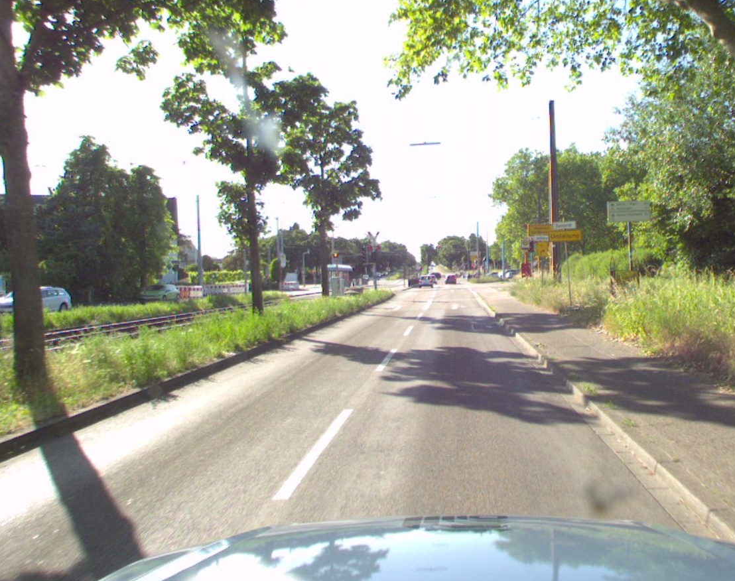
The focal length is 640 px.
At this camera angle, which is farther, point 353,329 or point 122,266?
point 122,266

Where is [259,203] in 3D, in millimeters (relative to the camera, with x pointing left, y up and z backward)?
(2880, 2389, -18364)

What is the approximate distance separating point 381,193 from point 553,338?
16.6 m

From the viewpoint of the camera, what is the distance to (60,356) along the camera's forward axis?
9826mm

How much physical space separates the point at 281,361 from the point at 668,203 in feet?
50.2

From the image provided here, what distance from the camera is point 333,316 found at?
22491mm

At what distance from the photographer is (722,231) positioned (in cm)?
2314

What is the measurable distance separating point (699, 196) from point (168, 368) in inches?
745

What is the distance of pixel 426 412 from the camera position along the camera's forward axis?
721cm

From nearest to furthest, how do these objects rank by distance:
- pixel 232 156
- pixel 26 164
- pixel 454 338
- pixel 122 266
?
pixel 26 164, pixel 454 338, pixel 232 156, pixel 122 266

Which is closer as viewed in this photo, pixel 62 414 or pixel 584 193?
pixel 62 414

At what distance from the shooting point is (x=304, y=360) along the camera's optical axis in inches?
481

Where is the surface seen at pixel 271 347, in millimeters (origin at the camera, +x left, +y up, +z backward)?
(1981, -1212, -14415)

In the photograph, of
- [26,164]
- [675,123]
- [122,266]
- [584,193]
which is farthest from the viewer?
[584,193]

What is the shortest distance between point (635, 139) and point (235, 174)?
16811 millimetres

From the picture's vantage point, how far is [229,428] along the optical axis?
6.90m

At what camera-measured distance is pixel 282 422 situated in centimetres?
716

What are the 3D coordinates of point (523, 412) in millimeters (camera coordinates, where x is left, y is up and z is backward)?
(-1766, -1343, -7050)

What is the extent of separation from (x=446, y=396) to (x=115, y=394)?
4068mm

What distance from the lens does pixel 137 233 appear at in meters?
53.0

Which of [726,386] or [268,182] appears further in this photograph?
[268,182]

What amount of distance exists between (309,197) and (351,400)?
63.3ft

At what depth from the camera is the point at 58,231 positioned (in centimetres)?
4858
